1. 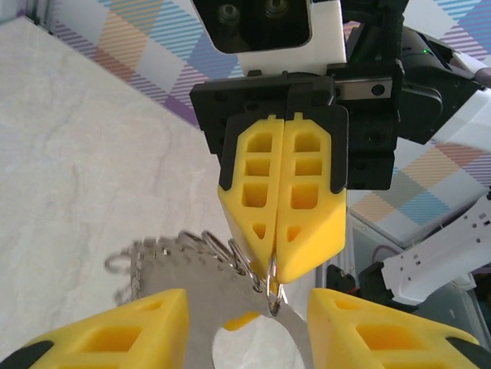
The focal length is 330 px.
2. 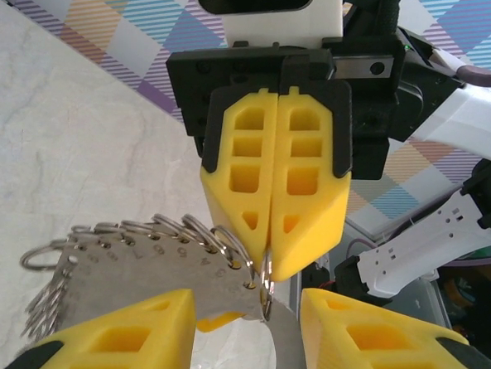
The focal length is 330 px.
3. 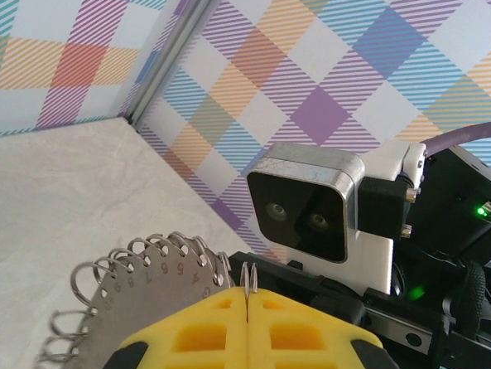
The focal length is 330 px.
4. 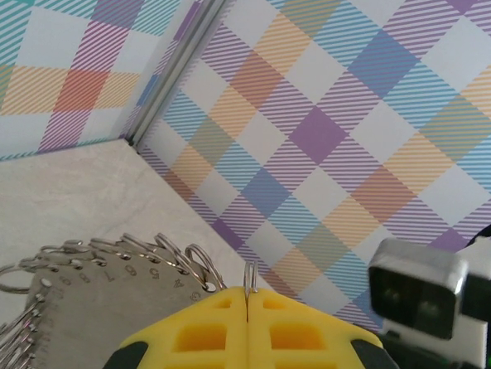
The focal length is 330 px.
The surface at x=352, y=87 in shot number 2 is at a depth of 14.7 centimeters.
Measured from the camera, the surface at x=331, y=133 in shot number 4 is 65.9 centimeters away.
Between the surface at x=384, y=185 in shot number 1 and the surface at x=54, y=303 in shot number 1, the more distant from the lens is the surface at x=54, y=303 in shot number 1.
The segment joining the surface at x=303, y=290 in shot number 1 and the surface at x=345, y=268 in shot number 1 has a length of 14.7 centimeters.
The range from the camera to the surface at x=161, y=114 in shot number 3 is 79.8 centimeters.
